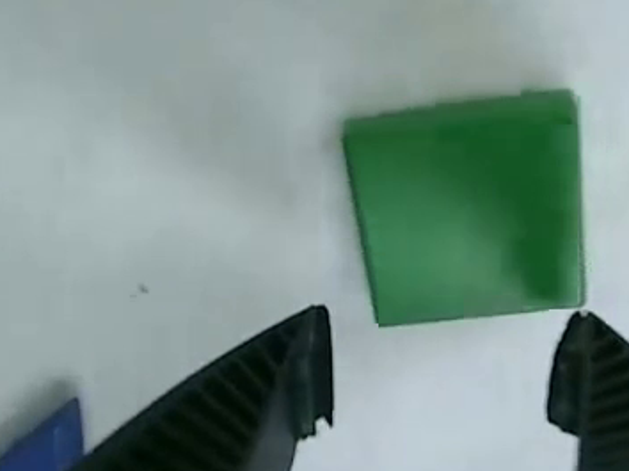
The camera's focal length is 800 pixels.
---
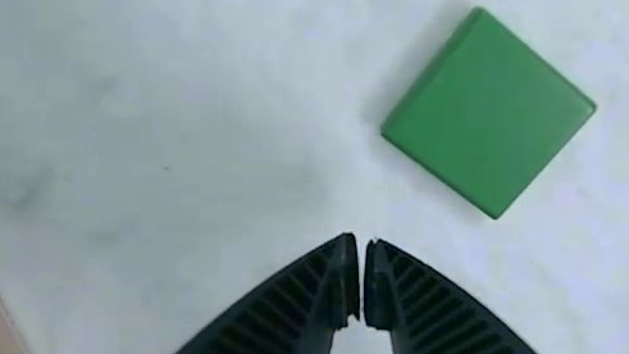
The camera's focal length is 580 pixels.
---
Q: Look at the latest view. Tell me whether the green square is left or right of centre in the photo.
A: right
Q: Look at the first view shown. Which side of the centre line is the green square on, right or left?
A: right
